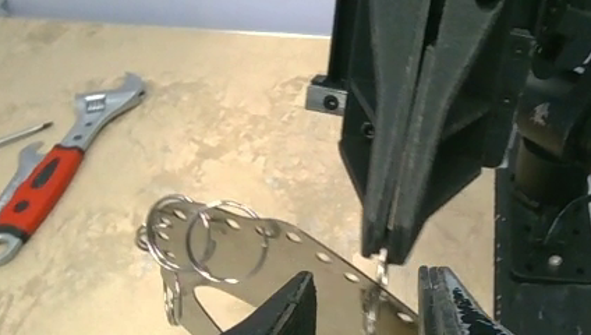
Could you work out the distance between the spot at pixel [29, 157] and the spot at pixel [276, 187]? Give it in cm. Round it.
24 cm
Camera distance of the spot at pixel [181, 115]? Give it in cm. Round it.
66 cm
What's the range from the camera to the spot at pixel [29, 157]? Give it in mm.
627 mm
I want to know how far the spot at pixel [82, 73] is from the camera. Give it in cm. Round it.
73 cm
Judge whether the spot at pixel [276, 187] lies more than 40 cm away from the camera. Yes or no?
yes
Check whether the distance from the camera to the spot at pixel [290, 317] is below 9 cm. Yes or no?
no
